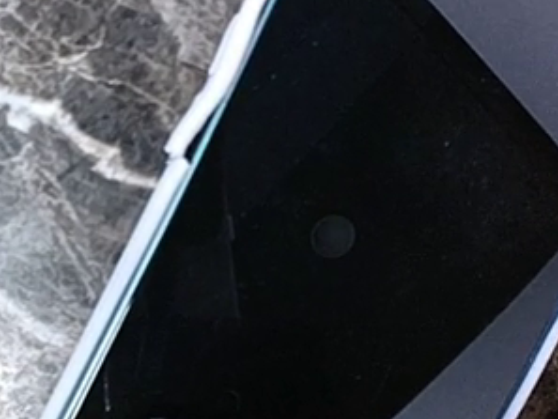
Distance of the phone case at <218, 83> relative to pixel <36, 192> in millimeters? 38 mm
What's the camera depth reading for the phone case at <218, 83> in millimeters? 93 mm
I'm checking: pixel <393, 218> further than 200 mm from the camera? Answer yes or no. no
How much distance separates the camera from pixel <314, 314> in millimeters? 101 mm
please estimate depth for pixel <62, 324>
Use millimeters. 108 mm
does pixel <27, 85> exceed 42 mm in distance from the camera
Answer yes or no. yes
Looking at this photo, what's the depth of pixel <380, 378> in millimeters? 105 mm
